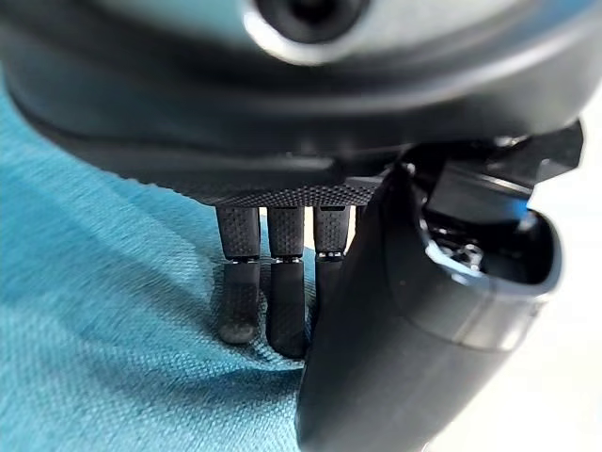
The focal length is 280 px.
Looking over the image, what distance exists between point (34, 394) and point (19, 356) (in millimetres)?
15

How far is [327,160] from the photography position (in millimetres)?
65

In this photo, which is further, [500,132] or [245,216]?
[245,216]

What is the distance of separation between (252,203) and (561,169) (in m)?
0.083

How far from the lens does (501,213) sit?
0.062 m

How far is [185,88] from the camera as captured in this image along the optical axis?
5.0 cm

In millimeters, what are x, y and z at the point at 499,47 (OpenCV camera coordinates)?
(30, -30, 46)

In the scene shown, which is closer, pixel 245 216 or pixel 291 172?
pixel 291 172

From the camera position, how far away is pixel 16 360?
98 millimetres

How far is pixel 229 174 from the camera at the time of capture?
0.220ft

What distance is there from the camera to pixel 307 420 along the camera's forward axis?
0.095 metres

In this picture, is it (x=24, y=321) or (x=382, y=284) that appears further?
(x=24, y=321)

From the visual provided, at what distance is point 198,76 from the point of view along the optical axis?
0.160ft

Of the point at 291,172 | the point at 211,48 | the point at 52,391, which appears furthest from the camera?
the point at 52,391

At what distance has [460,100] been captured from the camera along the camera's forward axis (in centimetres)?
5.0

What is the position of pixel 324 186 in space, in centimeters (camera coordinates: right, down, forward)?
(0.3, -1.5, 8.5)

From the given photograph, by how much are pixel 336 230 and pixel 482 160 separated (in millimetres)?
76

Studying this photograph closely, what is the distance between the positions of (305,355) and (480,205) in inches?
2.93

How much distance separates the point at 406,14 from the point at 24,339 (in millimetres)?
150

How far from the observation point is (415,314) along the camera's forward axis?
61 millimetres

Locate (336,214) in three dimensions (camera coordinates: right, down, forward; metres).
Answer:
(0.010, -0.010, 0.125)

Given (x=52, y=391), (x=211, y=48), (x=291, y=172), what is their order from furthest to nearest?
(x=52, y=391) → (x=291, y=172) → (x=211, y=48)
